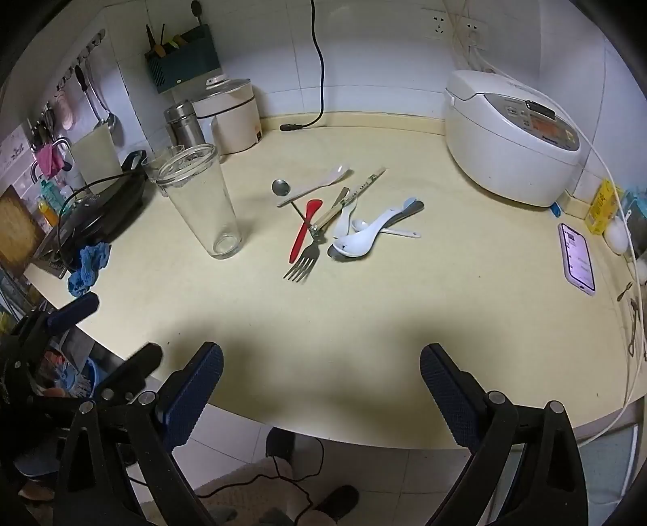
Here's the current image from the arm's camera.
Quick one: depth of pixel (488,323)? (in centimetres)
Approx. 23.4 cm
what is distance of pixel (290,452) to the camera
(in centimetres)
Approx. 75.4 cm
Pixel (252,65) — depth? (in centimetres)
Approx. 51.3 cm
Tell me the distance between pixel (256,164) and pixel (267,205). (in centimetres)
Approx. 19.4 cm
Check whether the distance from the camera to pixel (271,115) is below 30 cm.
No
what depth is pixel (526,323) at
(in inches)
Approx. 8.7 in
